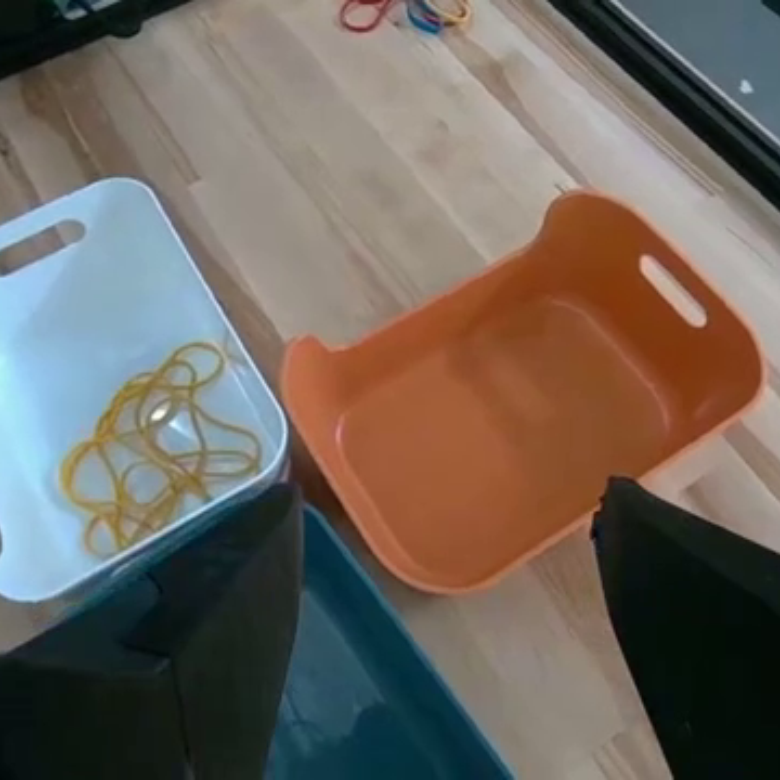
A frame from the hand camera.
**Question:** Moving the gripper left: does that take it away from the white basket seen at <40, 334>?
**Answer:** No.

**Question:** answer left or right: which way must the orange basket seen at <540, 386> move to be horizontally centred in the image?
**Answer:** Left.

